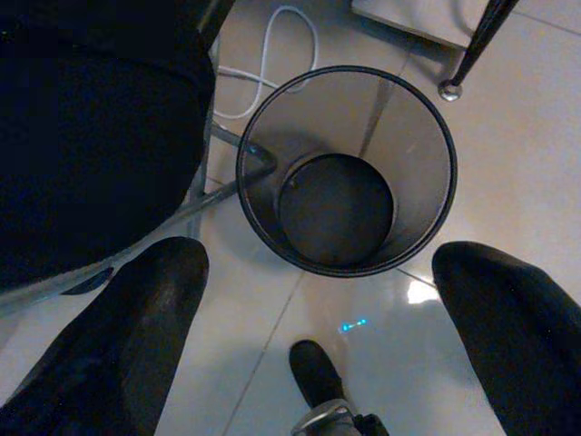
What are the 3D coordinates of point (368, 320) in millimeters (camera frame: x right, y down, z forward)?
(135, 183, 653)

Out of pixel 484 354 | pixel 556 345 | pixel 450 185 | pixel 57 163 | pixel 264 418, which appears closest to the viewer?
pixel 556 345

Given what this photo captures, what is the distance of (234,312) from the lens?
26.57 inches

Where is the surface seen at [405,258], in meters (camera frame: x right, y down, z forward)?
(0.126, 0.045, 0.409)

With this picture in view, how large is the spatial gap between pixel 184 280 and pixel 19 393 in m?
0.035

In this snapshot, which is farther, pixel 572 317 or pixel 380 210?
pixel 380 210

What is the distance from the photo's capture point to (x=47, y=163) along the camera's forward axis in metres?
0.187

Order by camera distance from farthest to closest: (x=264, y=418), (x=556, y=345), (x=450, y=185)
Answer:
(x=264, y=418)
(x=450, y=185)
(x=556, y=345)

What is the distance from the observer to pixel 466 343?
0.301 ft

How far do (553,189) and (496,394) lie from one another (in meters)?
0.747

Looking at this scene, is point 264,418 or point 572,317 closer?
point 572,317

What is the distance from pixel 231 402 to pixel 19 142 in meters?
0.597

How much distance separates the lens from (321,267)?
1.356ft

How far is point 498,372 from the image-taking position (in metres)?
0.075

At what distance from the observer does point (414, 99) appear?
17.20 inches

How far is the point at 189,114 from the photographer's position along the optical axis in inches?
9.17

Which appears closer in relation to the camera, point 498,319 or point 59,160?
point 498,319

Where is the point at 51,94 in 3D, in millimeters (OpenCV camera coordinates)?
(-121, -62, 182)

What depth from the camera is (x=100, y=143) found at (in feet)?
0.651

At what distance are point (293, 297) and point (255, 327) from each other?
88mm

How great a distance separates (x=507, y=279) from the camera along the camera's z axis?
0.074 meters

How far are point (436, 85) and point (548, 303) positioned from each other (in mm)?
753

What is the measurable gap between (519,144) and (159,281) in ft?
2.572
